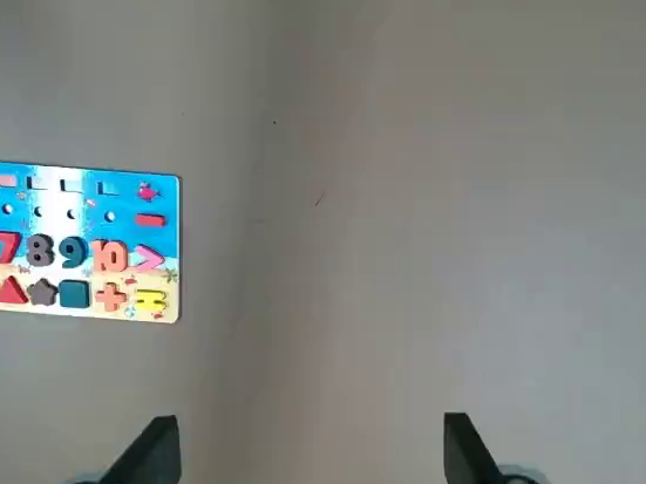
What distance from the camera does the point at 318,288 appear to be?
1.787ft

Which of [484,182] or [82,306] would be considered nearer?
[484,182]

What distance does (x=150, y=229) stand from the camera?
543 millimetres

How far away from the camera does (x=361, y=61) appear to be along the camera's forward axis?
19.60 inches

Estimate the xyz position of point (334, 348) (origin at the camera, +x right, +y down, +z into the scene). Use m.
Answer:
(0.015, 0.132, 0.556)

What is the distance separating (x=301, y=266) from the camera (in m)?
0.54

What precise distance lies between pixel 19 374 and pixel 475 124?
0.64 m

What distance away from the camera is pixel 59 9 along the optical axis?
51.0 centimetres

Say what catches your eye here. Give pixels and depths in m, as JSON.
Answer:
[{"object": "pink angled sign", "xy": [157, 259], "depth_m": 0.547}, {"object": "red bar", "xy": [150, 222], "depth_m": 0.540}, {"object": "puzzle board", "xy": [172, 209], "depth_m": 0.537}]

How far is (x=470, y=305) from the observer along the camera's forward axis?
0.54 m

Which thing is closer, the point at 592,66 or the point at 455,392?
the point at 592,66

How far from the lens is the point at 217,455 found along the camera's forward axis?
0.59 metres

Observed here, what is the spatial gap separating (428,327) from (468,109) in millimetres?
256

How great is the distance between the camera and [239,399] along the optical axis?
57.5 centimetres

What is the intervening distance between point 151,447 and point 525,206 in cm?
48.9

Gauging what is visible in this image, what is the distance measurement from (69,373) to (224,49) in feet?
1.45

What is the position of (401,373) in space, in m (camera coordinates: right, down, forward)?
(0.098, 0.164, 0.556)

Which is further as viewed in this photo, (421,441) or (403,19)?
(421,441)
